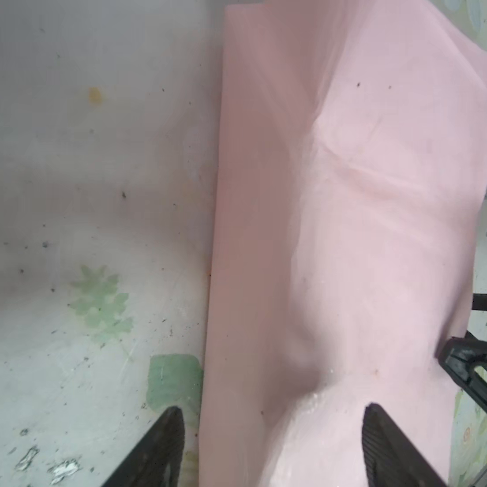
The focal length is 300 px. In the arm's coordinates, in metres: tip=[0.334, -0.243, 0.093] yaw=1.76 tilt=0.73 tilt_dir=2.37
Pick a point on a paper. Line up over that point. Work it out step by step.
Paper: pixel (363, 122)
Going straight down, the gripper lands at: (183, 347)
Error right in the image ~ 0.030 m
Error up in the image ~ 0.091 m
Image right, in the arm's axes = (cos(yaw), sin(yaw)) = (cos(1.76), sin(1.76)) = (-0.188, 0.982)
Image up, in the arm's axes = (-sin(yaw), cos(yaw)) = (-0.982, -0.188)
Move = error right * image right + error up * image up = 0.030 * (-0.188, 0.982) + 0.091 * (-0.982, -0.188) = (-0.095, 0.012) m
Target = tip + move = (0.334, -0.243) + (-0.095, 0.012) = (0.239, -0.231) m
Length of the move = sqrt((-0.095)**2 + 0.012**2) = 0.096 m
Lined up before moving (within 0.02 m)? 0.096 >= 0.02, so no
